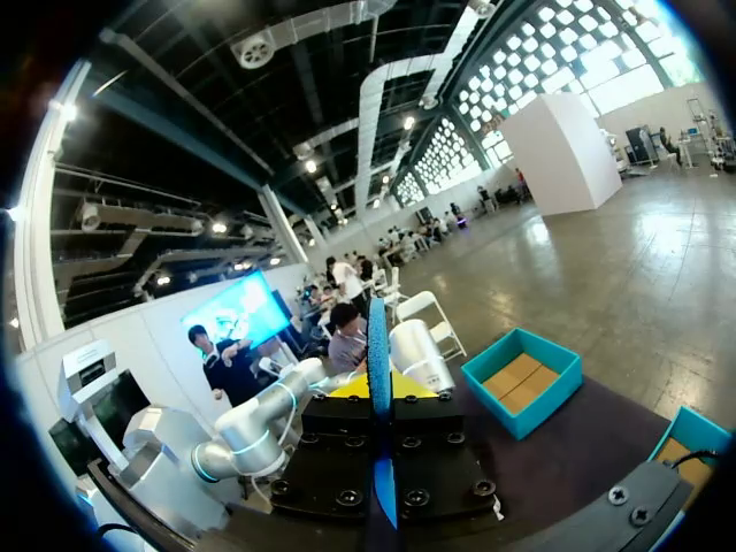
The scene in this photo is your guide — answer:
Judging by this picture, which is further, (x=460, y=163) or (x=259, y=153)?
(x=460, y=163)

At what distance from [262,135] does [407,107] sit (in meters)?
4.37

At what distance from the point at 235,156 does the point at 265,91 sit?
1982 millimetres

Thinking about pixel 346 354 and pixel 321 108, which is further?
pixel 321 108

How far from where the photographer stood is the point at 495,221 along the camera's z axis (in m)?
6.85

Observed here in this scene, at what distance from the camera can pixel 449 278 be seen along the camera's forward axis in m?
5.00

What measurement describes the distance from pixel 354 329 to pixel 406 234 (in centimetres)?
660.3

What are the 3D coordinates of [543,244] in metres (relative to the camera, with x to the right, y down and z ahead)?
(3.024, -0.729, 3.857)

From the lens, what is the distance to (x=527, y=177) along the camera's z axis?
17.392 feet

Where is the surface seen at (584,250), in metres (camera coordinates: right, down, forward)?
(3.044, -0.495, 2.725)

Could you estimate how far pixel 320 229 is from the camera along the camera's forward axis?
8.19m

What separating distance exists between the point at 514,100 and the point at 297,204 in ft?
25.00

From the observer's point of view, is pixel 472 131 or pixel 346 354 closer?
pixel 346 354

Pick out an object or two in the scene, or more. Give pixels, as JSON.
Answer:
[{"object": "thin blue insole", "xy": [377, 334]}]

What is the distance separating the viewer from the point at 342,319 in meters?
1.73

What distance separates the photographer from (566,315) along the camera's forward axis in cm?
196.0

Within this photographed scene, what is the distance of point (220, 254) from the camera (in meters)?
5.94

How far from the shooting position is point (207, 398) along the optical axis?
2184 millimetres
